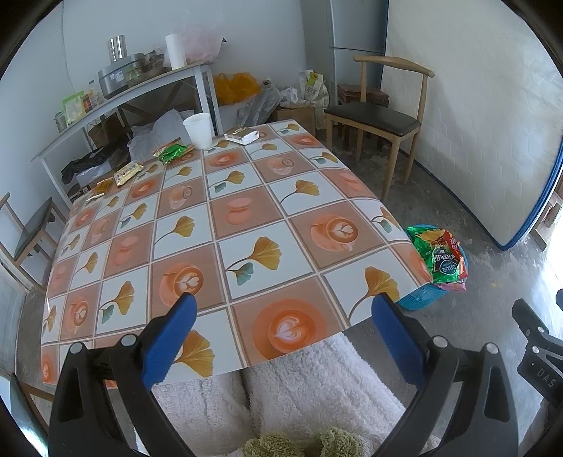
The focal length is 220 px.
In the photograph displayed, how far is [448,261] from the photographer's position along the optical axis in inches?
19.29

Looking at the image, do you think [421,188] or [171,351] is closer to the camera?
[171,351]

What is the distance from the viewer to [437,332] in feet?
1.88

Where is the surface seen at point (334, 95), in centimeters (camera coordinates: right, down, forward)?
(43.7, -117.3, 149.0)

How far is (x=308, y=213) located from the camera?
12.00 inches

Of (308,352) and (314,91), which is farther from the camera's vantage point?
(314,91)

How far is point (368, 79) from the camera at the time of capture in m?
1.39

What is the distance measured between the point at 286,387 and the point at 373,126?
0.93 meters

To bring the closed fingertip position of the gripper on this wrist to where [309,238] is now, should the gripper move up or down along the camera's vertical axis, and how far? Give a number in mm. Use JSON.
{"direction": "up", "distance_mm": 32}

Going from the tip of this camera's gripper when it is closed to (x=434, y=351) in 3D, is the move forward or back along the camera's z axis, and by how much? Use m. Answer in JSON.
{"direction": "back", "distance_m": 0.073}

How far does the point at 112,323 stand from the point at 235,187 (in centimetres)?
29.6

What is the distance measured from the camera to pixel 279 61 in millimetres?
1618

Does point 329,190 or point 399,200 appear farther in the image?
point 399,200

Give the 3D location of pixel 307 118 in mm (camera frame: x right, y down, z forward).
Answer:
(189, -877, 1439)

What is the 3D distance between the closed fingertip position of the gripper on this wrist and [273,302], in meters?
0.09

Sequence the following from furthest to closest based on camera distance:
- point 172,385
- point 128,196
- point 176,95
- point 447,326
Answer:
point 176,95
point 447,326
point 128,196
point 172,385

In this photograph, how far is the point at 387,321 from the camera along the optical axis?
0.297 ft

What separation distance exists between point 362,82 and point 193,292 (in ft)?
4.23

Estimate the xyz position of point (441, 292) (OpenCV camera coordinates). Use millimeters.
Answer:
(497, 175, 522)

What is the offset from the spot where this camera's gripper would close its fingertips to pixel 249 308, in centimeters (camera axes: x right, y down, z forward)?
(-3.3, 4.0, 8.2)

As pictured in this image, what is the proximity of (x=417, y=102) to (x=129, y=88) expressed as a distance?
1705mm

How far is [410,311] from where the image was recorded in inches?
25.48

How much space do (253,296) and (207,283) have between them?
6.0 cm

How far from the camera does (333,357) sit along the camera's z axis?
240 mm

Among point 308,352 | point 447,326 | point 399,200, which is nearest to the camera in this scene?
point 308,352

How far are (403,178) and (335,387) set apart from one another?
4.104ft

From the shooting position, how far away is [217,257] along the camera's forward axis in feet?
0.87
